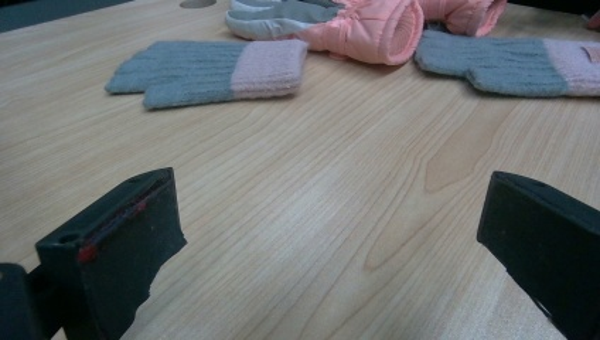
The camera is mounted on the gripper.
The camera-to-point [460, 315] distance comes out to 11.8 centimeters.
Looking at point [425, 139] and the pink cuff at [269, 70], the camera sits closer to point [425, 139].
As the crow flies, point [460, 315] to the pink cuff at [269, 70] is 19.5 centimeters.
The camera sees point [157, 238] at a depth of 7.8 centimeters.
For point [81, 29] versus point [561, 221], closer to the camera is point [561, 221].
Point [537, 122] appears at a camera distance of 20.7 centimeters.
